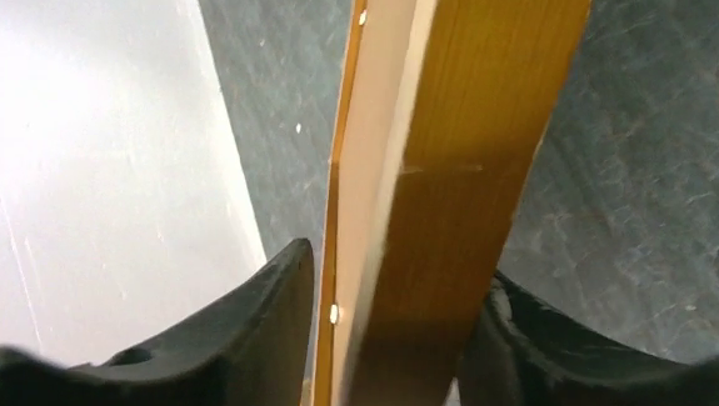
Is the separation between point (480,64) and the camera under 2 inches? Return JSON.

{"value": false}

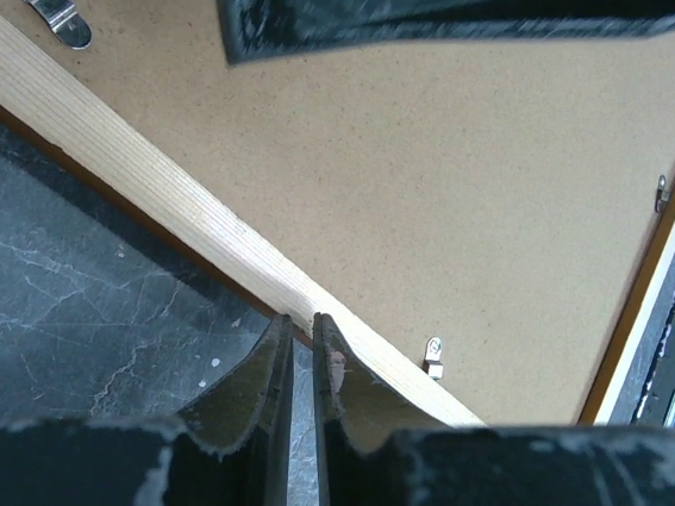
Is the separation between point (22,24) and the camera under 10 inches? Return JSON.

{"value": true}

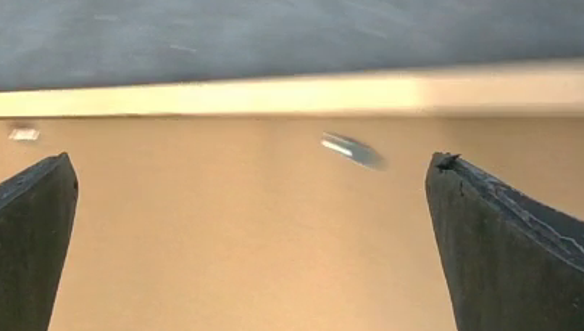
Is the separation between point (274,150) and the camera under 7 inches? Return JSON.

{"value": false}

